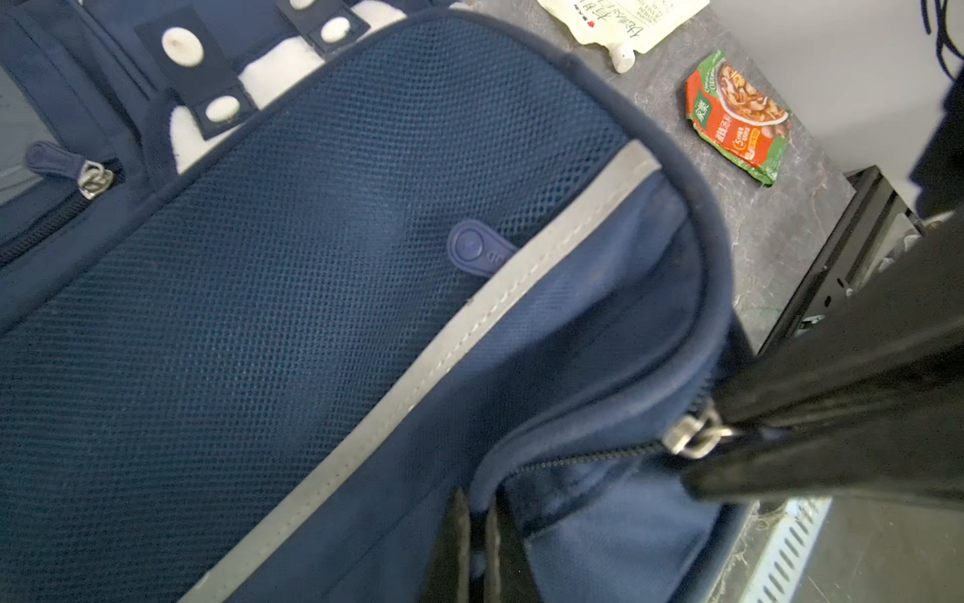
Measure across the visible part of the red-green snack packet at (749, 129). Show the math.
Real span ~ 13.6 cm
Opposite edges: (691, 74), (781, 159)
Span in the image = sqrt((781 - 691)**2 + (159 - 74)**2) = 124 px
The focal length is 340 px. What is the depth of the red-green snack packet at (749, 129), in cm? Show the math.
Distance = focal length * real span / span in the image = 340 * 13.6 / 124 = 37.3 cm
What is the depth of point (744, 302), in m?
0.342
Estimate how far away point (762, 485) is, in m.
0.061
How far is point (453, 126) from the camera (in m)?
0.098
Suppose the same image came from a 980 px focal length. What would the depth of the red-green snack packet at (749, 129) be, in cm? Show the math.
Distance = focal length * real span / span in the image = 980 * 13.6 / 124 = 107.5 cm
